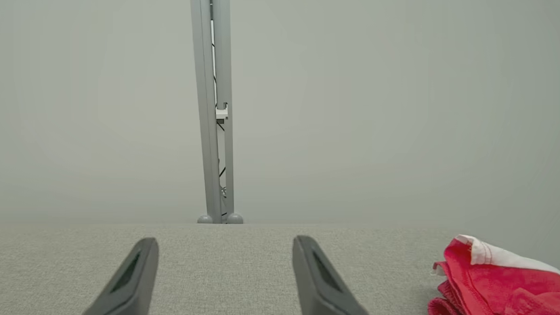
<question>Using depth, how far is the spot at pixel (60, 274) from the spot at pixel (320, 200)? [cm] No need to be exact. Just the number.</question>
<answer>58</answer>
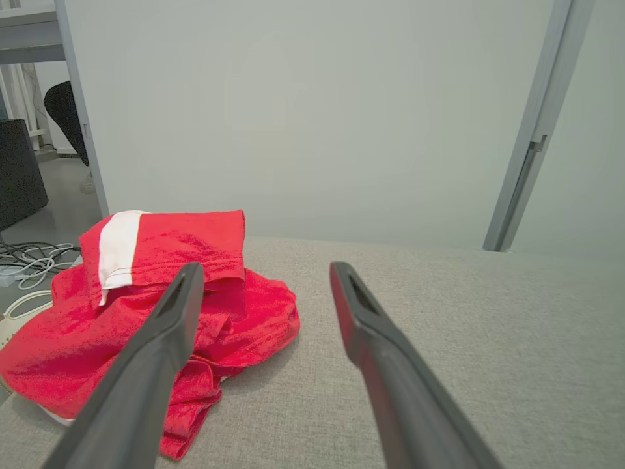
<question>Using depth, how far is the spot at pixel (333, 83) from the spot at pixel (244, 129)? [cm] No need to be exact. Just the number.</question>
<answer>21</answer>
